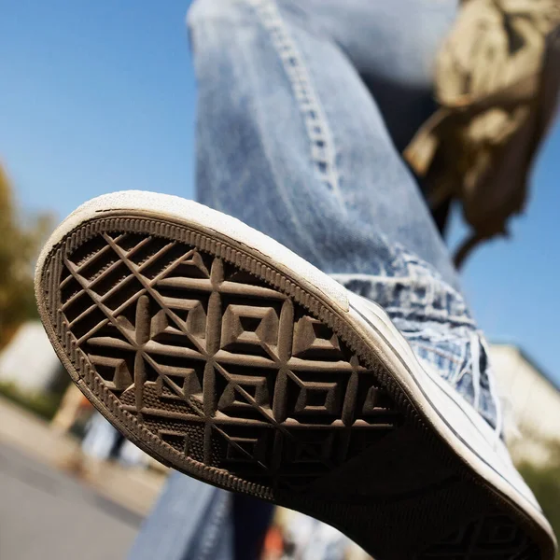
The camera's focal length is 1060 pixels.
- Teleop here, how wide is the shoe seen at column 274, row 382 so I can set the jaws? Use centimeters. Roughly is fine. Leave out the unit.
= 9
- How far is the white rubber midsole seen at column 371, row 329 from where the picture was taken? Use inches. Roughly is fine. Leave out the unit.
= 15
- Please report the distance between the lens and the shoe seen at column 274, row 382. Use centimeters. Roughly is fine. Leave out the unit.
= 39
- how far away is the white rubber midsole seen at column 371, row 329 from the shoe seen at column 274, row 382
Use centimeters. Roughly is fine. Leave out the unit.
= 4
